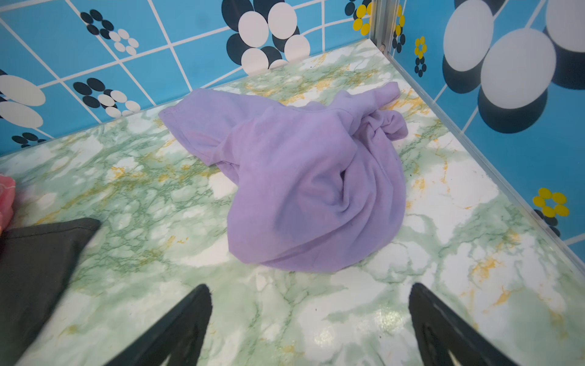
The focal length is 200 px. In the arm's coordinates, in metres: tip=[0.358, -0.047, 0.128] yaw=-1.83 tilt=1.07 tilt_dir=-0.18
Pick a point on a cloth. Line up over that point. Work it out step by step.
Cloth: pixel (310, 177)
Where the gripper would land: (322, 309)
Offset right in the picture: about -0.001 m
Offset up in the picture: about 0.087 m
Picture right, in the arm's axes = (cos(yaw), sin(yaw)) = (cos(-1.83), sin(-1.83)) = (-0.256, -0.967)
Picture up, in the arm's axes = (-sin(yaw), cos(yaw)) = (0.967, -0.256)
Move = offset right * picture right + offset up * picture up = -0.001 * (-0.256, -0.967) + 0.087 * (0.967, -0.256) = (0.084, -0.021) m
Target = tip + move = (0.358, -0.047) + (0.084, -0.021) = (0.442, -0.068) m
Distance to move = sqrt(0.084^2 + (-0.021)^2) = 0.087 m
Lined up before the move (within 0.02 m)? 0.087 >= 0.02, so no
